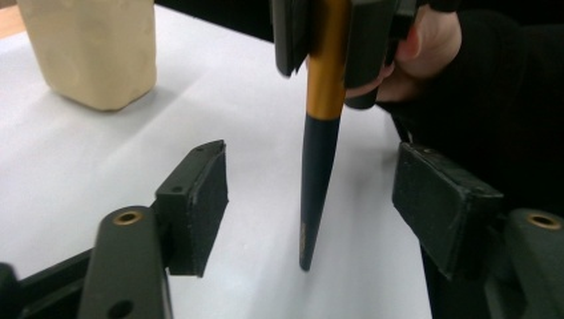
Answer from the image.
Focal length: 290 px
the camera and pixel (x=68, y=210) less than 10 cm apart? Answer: nope
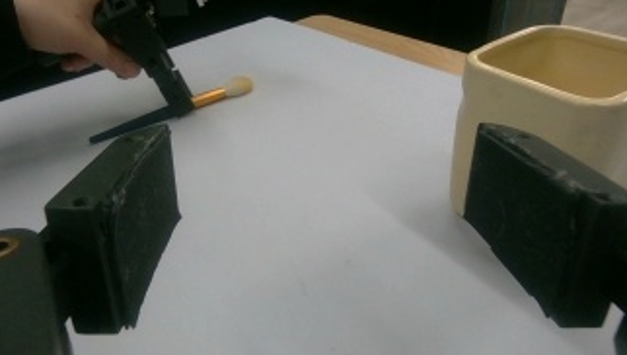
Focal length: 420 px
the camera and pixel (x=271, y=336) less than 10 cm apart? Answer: nope
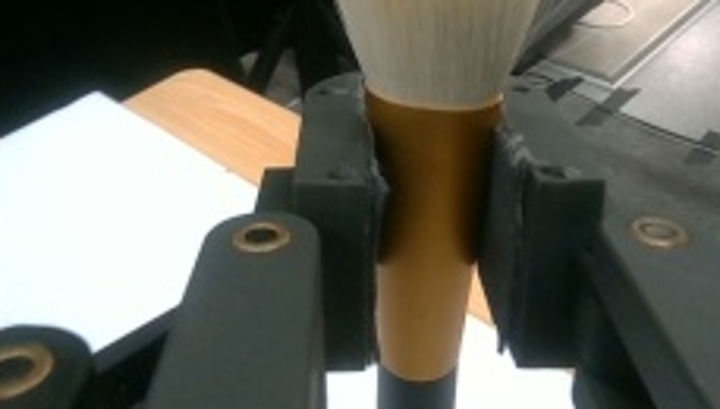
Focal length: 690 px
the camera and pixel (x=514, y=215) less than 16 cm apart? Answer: yep
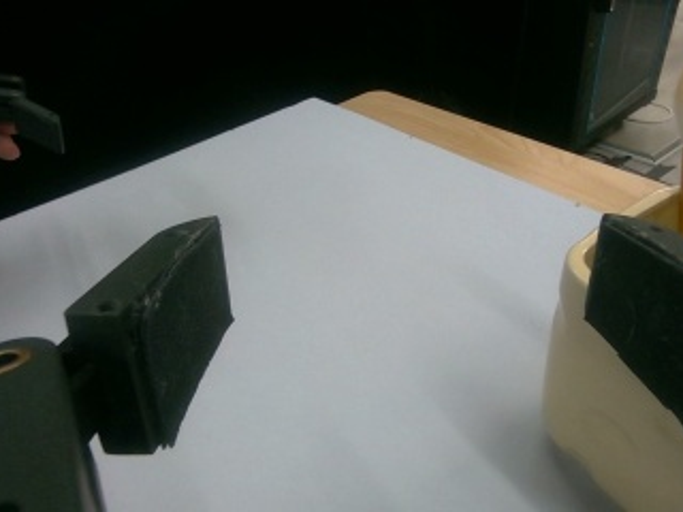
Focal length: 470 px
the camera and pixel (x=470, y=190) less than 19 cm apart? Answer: nope
